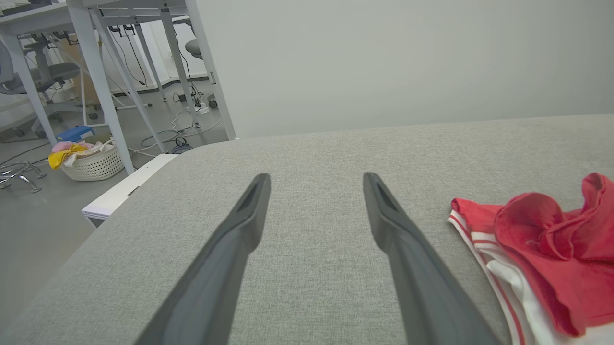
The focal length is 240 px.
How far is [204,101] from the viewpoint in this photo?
2.037 metres

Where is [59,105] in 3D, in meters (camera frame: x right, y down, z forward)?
(-2.386, -0.577, 2.131)

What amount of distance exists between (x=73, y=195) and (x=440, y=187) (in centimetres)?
165.2

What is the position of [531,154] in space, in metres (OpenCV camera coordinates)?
(0.314, -0.015, 0.316)

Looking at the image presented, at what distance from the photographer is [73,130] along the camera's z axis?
131.6cm

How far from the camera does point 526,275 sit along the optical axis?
0.508 feet

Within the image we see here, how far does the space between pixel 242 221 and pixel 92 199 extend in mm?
1450

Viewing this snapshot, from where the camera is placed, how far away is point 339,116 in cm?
70.9

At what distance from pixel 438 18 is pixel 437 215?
0.527 meters

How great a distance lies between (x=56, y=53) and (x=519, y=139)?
344.3cm

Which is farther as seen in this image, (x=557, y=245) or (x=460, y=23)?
(x=460, y=23)

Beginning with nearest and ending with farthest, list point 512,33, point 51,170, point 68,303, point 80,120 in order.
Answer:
point 68,303
point 512,33
point 51,170
point 80,120

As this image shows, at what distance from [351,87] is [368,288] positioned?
56.5cm

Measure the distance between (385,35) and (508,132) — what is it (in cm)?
35.8

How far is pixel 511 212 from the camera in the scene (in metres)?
0.190

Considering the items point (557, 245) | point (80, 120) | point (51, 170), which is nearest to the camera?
point (557, 245)

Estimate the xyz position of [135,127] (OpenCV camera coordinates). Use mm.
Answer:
(-1403, -309, 1874)

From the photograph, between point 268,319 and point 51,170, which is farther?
point 51,170

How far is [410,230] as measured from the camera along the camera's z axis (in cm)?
7.4

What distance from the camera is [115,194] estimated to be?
0.737 meters

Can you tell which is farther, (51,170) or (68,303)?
(51,170)

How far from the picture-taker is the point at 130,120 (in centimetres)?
207.8

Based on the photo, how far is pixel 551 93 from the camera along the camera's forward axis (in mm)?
605
